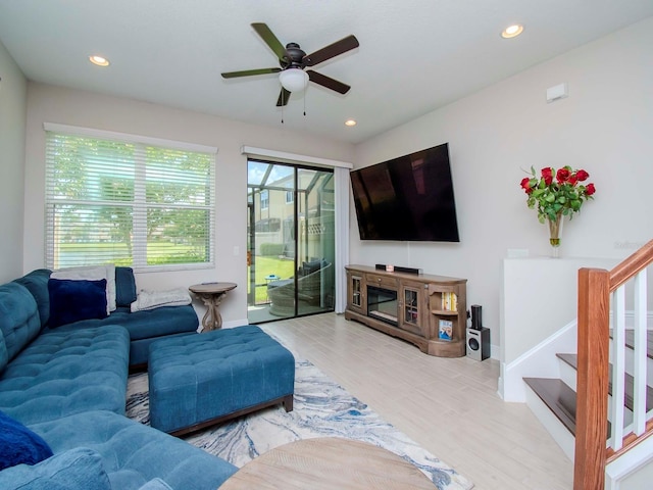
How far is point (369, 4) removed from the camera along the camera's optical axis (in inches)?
80.9

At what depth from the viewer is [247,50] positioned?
2559 millimetres

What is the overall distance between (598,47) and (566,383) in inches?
106

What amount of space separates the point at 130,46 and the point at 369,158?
3378mm

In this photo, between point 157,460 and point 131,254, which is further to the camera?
point 131,254

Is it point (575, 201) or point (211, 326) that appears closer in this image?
point (575, 201)

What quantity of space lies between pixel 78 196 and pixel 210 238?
4.72 feet

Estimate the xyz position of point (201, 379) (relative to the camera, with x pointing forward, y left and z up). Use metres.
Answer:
(1.76, 0.74, -0.80)

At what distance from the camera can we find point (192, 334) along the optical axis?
2666 millimetres

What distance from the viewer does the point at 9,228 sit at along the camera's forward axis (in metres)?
2.65

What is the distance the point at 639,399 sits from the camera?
1.26 metres

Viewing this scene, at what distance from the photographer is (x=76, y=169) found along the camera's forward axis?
3.21 meters

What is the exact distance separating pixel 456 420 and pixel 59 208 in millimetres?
4206

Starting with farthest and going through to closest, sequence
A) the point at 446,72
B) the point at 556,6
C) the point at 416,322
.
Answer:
the point at 416,322, the point at 446,72, the point at 556,6

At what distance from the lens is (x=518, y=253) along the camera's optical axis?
9.46 ft

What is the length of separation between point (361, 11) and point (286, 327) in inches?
142

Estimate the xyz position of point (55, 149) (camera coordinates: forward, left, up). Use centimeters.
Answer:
(313, 287, 101)

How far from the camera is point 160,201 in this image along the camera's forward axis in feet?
12.0

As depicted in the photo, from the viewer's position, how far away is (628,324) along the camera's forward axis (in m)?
2.23

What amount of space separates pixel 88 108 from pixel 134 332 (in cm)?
253

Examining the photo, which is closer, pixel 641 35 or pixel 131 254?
pixel 641 35

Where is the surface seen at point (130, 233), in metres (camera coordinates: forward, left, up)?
(3.51, 2.33, 0.14)

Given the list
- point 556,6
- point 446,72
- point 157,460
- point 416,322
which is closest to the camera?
point 157,460
